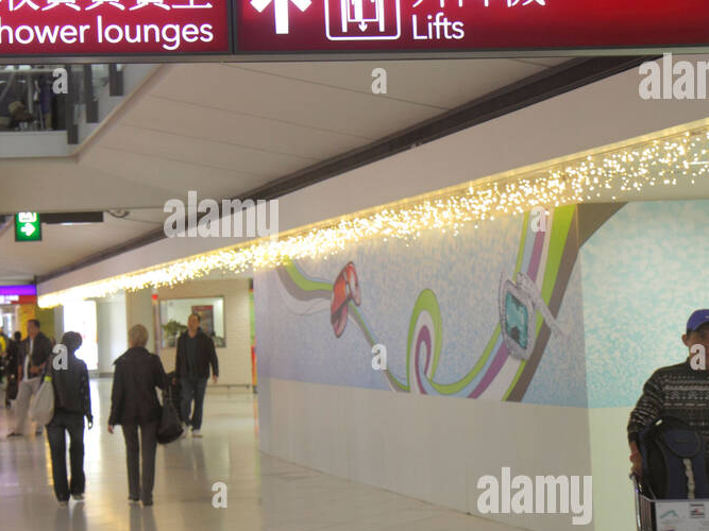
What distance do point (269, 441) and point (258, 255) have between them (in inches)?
92.5

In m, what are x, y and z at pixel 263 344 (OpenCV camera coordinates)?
(-1.19, 1.03, 15.78)

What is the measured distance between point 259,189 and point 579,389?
20.9ft

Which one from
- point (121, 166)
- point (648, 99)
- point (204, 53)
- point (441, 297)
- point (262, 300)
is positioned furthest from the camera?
point (262, 300)

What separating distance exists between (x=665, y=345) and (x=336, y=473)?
201 inches

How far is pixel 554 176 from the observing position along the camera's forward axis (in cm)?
831

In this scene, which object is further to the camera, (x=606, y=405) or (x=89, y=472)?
(x=89, y=472)

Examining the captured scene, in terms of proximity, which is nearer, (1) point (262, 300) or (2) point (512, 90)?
(2) point (512, 90)

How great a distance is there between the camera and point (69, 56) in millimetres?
3552

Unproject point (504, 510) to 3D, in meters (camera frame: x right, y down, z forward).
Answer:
(1.12, 1.85, 9.38)

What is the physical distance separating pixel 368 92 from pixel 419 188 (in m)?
1.29

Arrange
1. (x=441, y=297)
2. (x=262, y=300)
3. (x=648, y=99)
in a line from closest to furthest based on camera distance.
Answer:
(x=648, y=99)
(x=441, y=297)
(x=262, y=300)

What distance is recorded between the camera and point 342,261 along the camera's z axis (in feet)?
41.6

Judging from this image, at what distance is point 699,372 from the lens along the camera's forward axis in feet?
17.9

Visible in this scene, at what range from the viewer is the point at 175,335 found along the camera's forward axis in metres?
32.0

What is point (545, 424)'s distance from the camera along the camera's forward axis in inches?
347

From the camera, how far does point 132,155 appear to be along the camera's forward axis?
11.7 metres

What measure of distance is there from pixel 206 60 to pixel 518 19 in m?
0.98

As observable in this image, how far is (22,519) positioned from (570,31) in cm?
771

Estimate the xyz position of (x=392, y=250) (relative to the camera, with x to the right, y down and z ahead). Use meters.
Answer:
(0.34, -0.14, 11.37)

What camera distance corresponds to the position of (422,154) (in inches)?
374

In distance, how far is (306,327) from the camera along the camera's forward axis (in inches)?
549

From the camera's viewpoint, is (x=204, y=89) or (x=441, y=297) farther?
(x=441, y=297)
